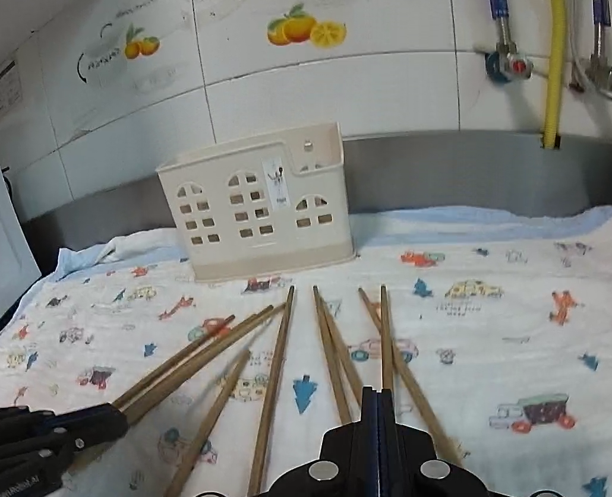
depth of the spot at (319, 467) Approx. 73 mm
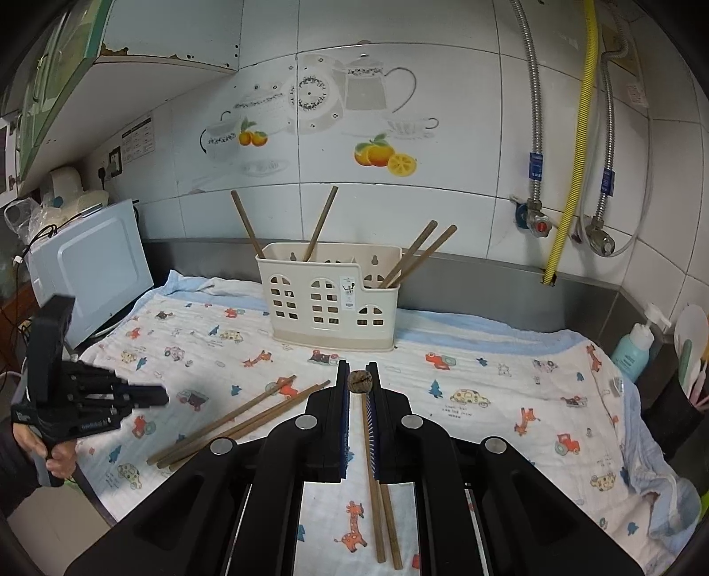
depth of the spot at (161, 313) Approx. 483 mm
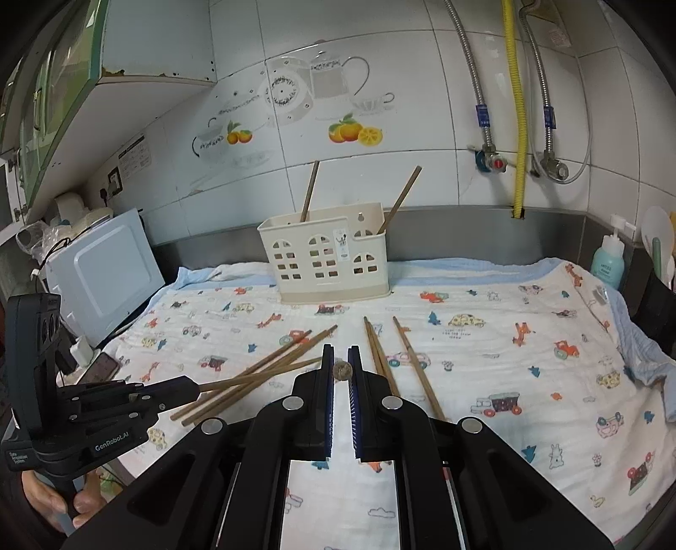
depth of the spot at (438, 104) Approx. 352 mm
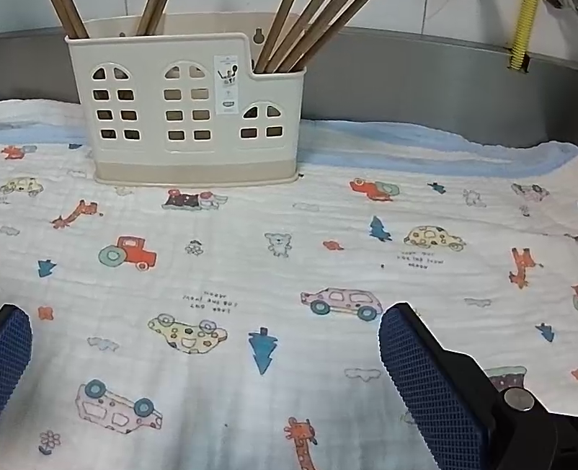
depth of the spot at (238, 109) Approx. 350 mm
